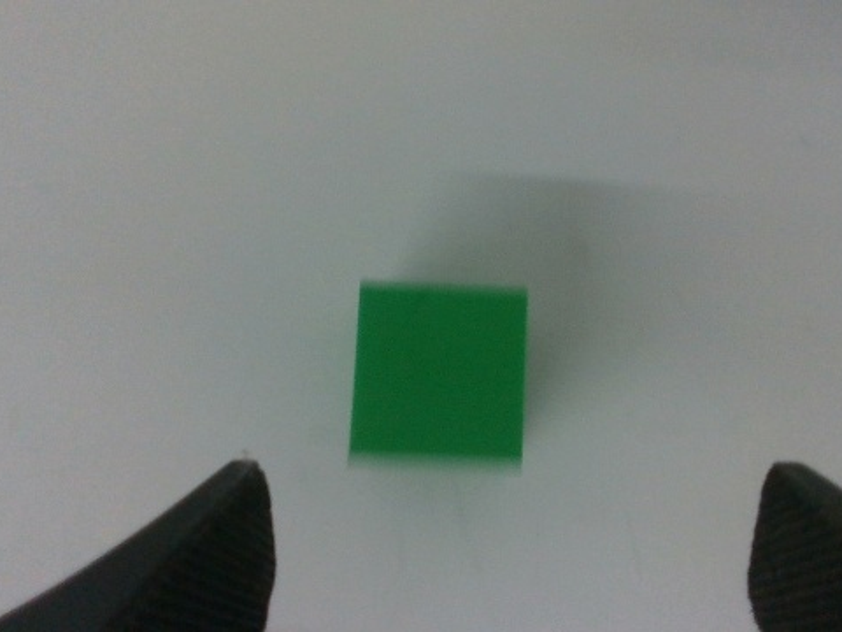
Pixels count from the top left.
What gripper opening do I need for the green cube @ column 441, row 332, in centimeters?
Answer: 5 cm, roughly.
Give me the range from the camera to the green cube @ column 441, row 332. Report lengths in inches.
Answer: Roughly 9 in from the viewpoint.
